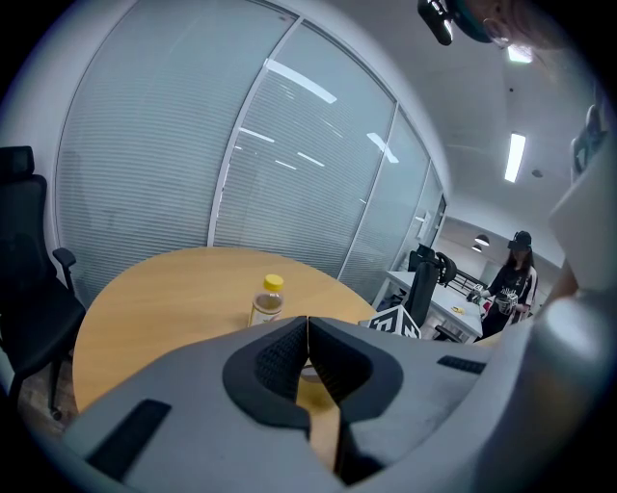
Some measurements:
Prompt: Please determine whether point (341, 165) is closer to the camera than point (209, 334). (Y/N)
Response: N

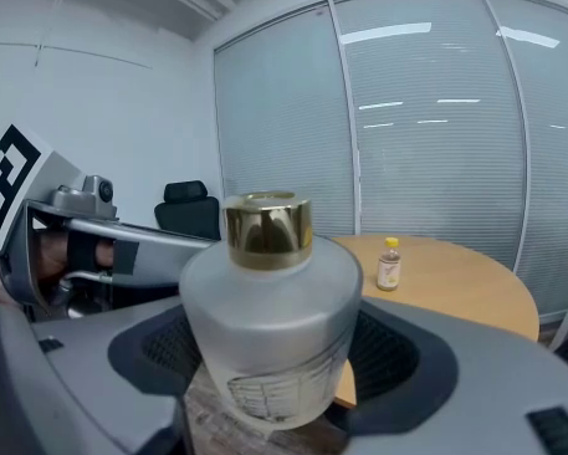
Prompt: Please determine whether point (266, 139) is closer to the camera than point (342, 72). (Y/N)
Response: N

